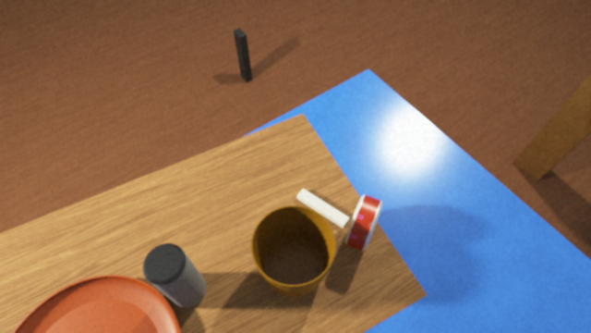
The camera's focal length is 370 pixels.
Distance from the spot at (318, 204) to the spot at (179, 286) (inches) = 10.4
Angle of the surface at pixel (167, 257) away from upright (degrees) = 90
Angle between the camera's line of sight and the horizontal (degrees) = 57
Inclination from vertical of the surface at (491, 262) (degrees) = 90
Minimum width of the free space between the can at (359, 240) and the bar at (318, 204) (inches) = 0.3
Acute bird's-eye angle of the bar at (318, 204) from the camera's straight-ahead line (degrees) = 54
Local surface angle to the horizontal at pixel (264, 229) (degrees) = 85
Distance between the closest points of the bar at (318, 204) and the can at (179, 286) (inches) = 8.0
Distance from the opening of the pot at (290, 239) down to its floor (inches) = 3.7
